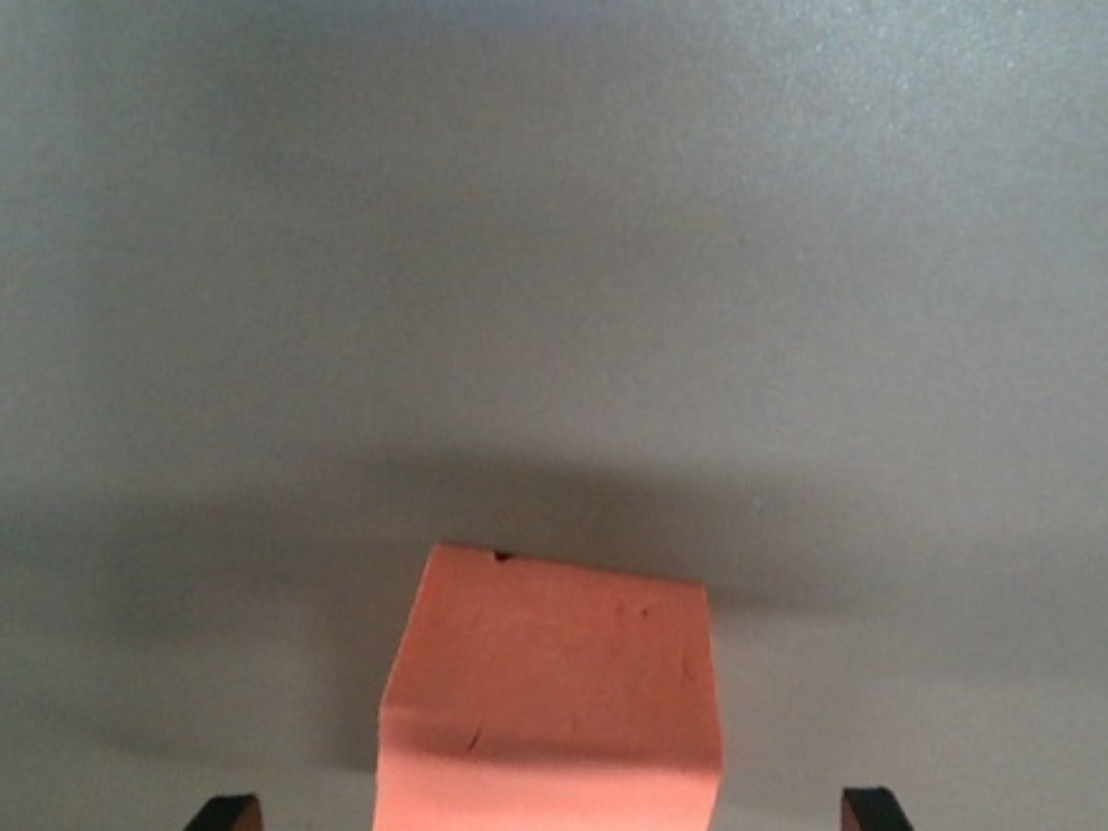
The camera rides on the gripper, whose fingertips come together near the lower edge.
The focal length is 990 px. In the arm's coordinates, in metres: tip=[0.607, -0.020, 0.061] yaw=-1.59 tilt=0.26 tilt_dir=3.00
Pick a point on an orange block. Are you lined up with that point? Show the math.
Orange block: pixel (543, 784)
Going straight down, the gripper lands at: (561, 761)
Offset right in the picture ≈ -0.003 m
Offset up in the picture ≈ -0.003 m
Picture right, in the arm's axes = (cos(yaw), sin(yaw)) = (cos(-1.59), sin(-1.59)) = (-0.019, -1.000)
Picture up, in the arm's axes = (-sin(yaw), cos(yaw)) = (1.000, -0.019)
Move = offset right × picture right + offset up × picture up = -0.003 × (-0.019, -1.000) + (-0.003) × (1.000, -0.019) = (-0.003, 0.003) m
Goal = tip + move = (0.607, -0.020) + (-0.003, 0.003) = (0.604, -0.017) m
Distance to move = √((-0.003)² + 0.003²) = 0.004 m
Lined up (within 0.02 m)? 0.004 < 0.02, so yes
